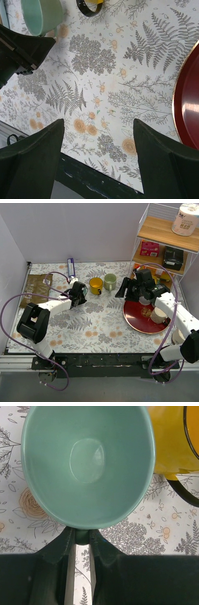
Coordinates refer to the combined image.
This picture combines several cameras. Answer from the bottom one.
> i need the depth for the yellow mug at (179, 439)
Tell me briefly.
It's roughly 134 mm from the lens.
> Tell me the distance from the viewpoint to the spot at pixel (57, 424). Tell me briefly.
Looks like 118 mm.
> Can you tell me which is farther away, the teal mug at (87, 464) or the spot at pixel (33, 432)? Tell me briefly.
It's the teal mug at (87, 464).
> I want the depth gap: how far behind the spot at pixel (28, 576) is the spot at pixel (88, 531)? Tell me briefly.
92 mm, approximately.
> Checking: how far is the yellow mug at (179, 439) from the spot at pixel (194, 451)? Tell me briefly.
Straight line: 15 mm.
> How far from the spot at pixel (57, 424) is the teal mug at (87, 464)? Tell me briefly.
Close to 48 mm.
